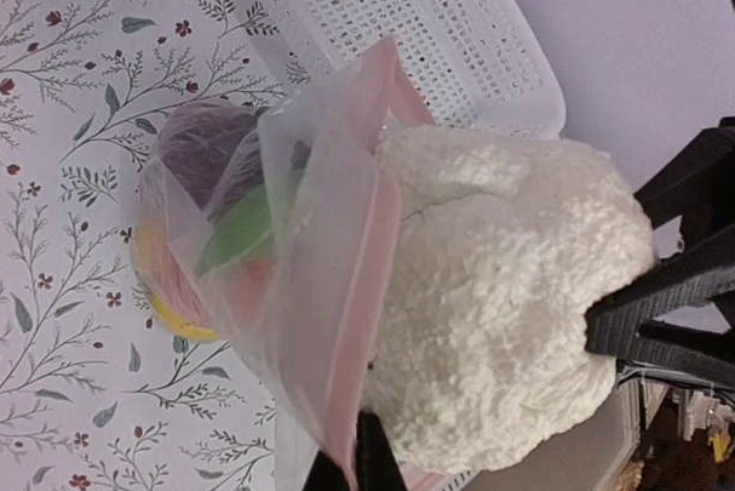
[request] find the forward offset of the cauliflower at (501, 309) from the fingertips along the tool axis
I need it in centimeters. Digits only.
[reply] 1.0
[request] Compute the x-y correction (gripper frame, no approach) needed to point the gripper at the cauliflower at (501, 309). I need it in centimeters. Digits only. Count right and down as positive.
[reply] 3.4, -2.9
